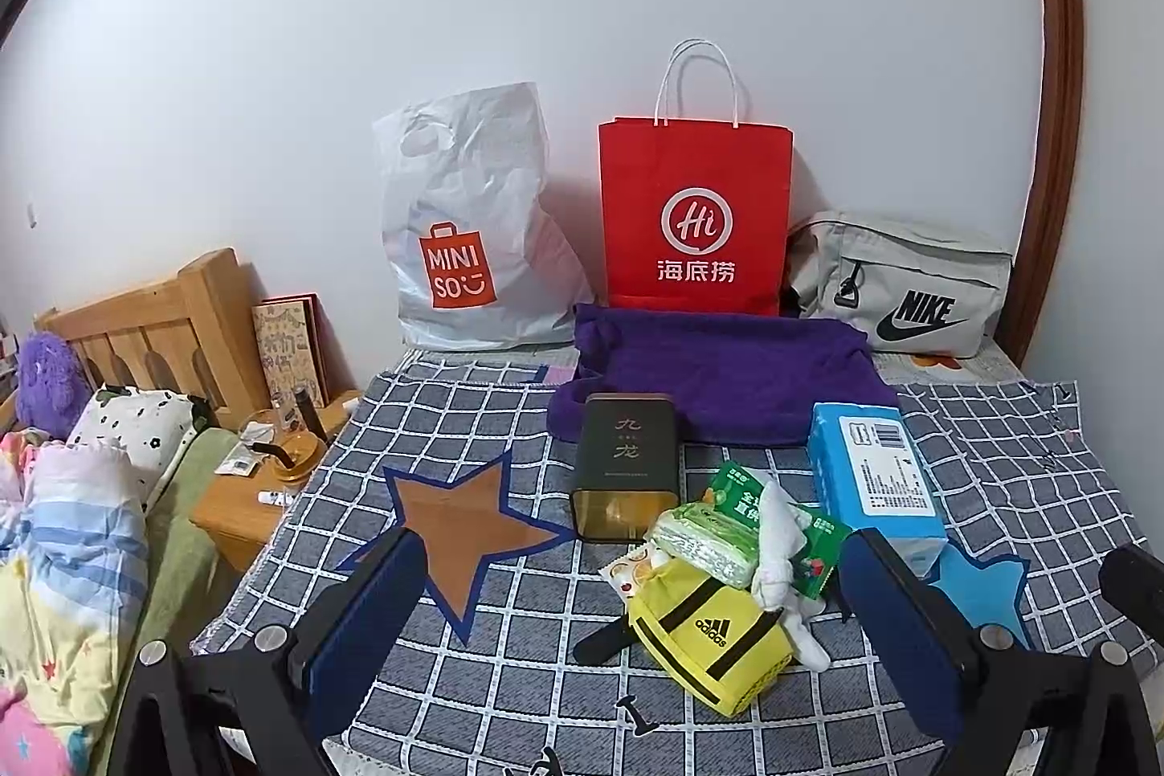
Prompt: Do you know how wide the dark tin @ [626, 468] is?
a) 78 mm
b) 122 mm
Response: a

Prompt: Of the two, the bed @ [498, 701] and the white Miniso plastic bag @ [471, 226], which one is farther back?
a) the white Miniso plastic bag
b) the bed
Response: a

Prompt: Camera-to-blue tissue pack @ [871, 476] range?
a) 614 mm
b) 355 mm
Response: b

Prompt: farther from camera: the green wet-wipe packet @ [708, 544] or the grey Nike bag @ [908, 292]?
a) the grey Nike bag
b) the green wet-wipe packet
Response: a

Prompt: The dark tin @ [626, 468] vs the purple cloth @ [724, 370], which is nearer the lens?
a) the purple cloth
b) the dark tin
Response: b

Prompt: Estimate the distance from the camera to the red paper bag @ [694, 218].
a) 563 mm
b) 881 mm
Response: a

